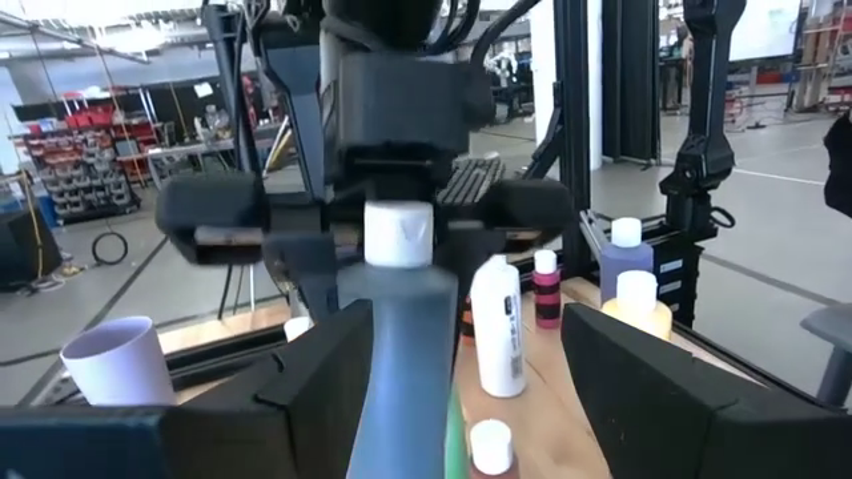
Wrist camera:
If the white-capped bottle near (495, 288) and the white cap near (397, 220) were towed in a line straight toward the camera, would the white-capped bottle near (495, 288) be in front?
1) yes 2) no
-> 2) no
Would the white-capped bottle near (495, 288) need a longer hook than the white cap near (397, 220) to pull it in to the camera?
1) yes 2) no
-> 1) yes
